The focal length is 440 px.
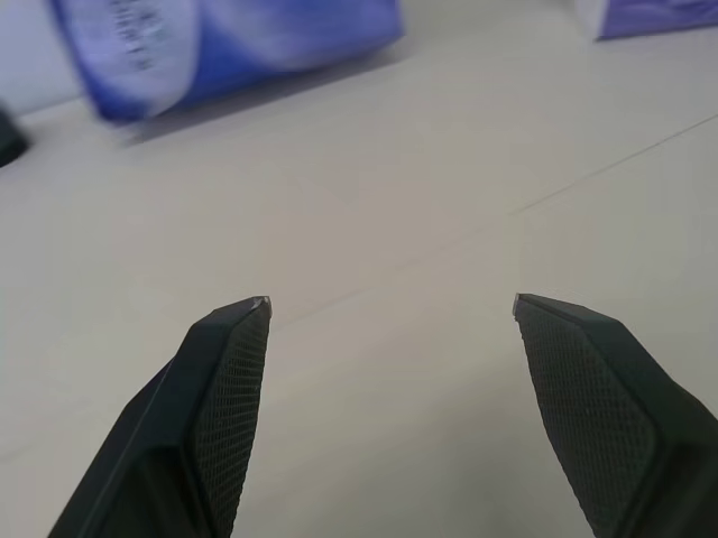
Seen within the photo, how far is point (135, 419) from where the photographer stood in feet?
0.20

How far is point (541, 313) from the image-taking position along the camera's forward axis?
0.291 feet

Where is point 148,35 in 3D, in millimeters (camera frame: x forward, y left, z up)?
(291, 141, 158)

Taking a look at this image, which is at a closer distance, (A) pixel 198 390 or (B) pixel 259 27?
(A) pixel 198 390

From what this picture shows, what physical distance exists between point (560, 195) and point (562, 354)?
14.3 cm

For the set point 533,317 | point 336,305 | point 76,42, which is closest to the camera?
point 533,317

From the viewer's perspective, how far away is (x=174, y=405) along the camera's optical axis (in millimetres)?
62

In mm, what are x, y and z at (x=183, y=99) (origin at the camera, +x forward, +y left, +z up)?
(318, 128, 125)

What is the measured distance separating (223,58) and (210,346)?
0.30 metres

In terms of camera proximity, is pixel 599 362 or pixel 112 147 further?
pixel 112 147

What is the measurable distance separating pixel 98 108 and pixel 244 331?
0.30 m

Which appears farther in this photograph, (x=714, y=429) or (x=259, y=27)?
(x=259, y=27)

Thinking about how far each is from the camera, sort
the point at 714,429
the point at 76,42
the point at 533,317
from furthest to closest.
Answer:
1. the point at 76,42
2. the point at 533,317
3. the point at 714,429

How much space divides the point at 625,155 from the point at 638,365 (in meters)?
0.19

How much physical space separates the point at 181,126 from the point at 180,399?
0.30 meters

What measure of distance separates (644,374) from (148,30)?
0.34m

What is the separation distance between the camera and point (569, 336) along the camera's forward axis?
78 millimetres

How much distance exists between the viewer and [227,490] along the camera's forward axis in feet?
0.23

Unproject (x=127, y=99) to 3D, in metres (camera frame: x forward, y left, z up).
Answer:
(0.300, 0.160, 0.119)

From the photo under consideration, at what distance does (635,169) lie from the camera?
21.0 centimetres

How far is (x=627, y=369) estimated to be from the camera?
6.5 cm

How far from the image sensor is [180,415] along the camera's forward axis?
60 mm

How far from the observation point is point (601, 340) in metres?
0.07
